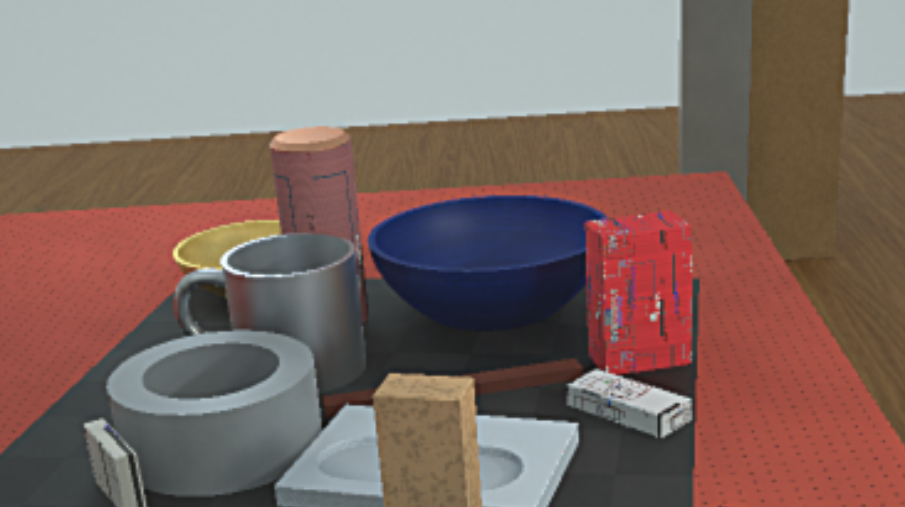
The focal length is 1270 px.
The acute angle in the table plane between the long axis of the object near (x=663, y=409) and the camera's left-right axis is 46°.
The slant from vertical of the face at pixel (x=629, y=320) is 0°.
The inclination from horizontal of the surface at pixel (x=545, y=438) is 0°.
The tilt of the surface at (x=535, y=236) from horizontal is 57°.
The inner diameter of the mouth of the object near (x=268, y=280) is 7.7 centimeters.
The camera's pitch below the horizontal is 19°.
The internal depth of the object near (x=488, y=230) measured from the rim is 5.0 centimeters.
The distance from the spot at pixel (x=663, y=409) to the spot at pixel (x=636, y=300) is 8.8 centimeters.
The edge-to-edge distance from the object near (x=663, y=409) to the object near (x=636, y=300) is 1.9 centimeters.
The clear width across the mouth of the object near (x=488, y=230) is 15.8 centimeters.
